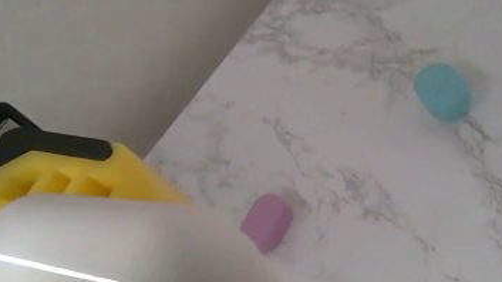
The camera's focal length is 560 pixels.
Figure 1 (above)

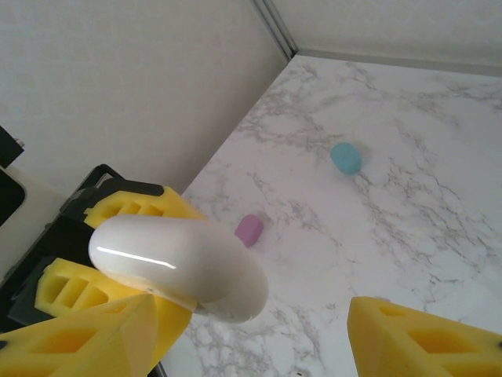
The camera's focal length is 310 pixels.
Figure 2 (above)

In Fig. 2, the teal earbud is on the right.
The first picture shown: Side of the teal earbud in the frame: right.
